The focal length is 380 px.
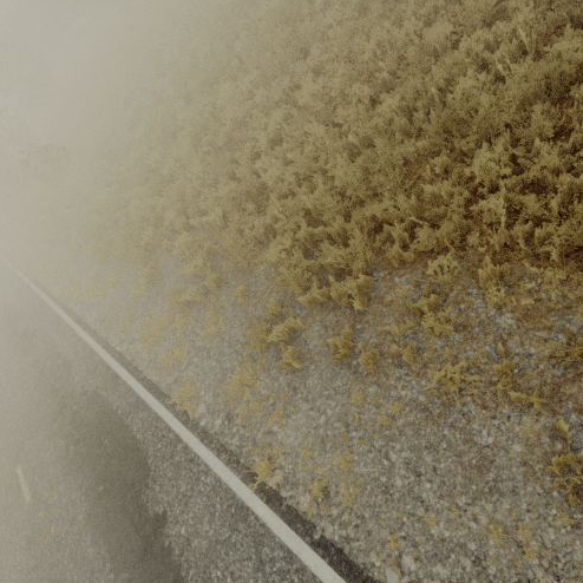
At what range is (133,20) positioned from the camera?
75.0ft

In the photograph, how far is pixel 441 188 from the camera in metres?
4.96

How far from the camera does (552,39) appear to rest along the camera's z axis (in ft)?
17.3

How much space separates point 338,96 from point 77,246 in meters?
11.1

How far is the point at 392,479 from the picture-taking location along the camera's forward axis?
4.16 m

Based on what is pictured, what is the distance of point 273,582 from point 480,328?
3.77 m

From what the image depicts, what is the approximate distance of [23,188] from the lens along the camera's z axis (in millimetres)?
25615

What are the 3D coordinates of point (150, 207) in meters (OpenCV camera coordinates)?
(-3.89, -2.31, 10.35)

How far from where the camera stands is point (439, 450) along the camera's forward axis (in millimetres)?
3991

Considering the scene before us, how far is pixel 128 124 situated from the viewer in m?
15.0

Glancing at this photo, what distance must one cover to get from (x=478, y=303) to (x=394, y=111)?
3756 millimetres

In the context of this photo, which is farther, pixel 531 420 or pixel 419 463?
pixel 419 463

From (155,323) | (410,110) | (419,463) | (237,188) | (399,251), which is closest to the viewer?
(419,463)

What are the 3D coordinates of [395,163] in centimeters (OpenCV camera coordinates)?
(158, -194, 580)

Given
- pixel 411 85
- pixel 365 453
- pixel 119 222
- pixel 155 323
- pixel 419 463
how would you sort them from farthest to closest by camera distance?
pixel 119 222
pixel 155 323
pixel 411 85
pixel 365 453
pixel 419 463

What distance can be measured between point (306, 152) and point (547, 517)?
6281mm

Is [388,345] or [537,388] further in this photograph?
[388,345]

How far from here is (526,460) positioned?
138 inches

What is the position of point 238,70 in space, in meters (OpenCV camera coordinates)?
(-1.50, -6.24, 10.74)

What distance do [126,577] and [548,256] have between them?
289 inches

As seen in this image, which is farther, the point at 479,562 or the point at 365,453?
the point at 365,453

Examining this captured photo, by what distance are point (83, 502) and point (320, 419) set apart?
216 inches

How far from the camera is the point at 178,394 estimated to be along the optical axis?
683 cm
